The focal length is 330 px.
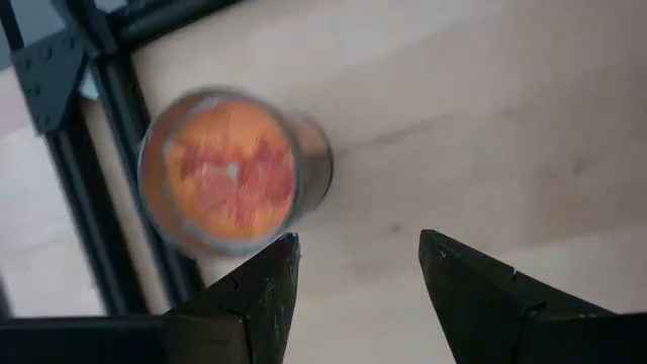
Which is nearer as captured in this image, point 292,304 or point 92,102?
point 292,304

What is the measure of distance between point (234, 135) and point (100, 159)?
0.161m

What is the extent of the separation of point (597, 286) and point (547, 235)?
0.043m

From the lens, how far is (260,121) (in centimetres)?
13.2

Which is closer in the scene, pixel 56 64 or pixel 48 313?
pixel 56 64

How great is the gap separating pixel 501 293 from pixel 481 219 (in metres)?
0.152

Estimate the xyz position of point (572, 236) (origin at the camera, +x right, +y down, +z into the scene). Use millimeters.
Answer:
(148, 30, 194)

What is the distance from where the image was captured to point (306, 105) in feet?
0.701

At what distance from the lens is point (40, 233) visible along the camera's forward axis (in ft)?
0.826

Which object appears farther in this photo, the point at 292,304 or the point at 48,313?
the point at 48,313

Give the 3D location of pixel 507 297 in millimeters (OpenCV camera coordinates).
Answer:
(35, 21, 62)

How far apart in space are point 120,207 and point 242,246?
151mm

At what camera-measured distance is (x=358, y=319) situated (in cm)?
22.5

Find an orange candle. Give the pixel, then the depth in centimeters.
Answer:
(227, 173), 13.6 centimeters

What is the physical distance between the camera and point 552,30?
0.183m

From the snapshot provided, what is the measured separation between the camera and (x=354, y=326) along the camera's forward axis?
227 millimetres

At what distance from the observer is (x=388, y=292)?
219mm

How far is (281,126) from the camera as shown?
0.130 m
